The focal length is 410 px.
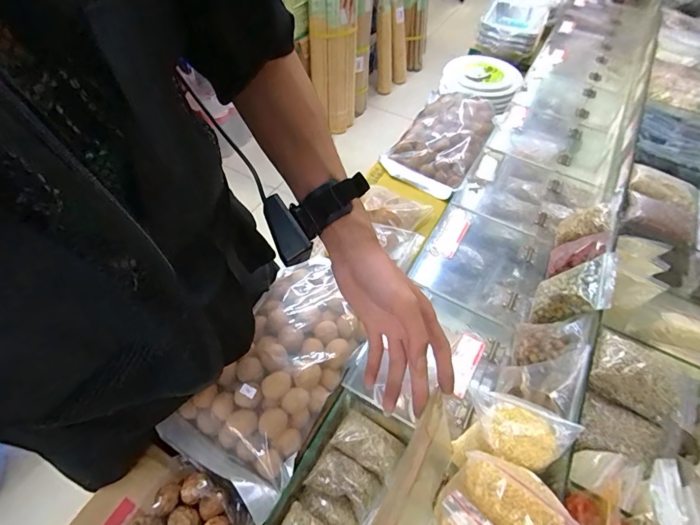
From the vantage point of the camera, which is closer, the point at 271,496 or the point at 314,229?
the point at 314,229

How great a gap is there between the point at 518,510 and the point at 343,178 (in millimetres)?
348

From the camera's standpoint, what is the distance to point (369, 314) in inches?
16.75

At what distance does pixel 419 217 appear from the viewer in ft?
2.525

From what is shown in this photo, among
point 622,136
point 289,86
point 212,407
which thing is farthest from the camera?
point 622,136

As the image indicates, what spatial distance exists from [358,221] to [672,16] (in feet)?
3.905

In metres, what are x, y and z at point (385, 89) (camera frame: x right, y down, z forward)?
(0.176, -0.863, 1.992)

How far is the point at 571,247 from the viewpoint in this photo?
63.7 cm

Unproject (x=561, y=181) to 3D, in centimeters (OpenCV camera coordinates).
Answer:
(42.0, -16.2, 79.8)

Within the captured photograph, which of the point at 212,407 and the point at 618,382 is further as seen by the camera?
the point at 212,407

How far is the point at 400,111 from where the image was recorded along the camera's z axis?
7.373 ft

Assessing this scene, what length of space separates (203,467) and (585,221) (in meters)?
0.649

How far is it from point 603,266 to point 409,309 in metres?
0.341

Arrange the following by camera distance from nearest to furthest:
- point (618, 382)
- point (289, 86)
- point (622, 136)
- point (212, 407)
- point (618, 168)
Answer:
point (289, 86) → point (618, 382) → point (212, 407) → point (618, 168) → point (622, 136)

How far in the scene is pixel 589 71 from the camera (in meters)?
1.040

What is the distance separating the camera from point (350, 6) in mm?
1517

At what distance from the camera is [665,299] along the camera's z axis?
26.09 inches

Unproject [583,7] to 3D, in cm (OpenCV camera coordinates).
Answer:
(73.2, -80.0, 123.7)

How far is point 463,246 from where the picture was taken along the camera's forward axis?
0.765m

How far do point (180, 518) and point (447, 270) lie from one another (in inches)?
20.91

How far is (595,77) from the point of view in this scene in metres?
1.015

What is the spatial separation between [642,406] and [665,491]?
8.9 cm
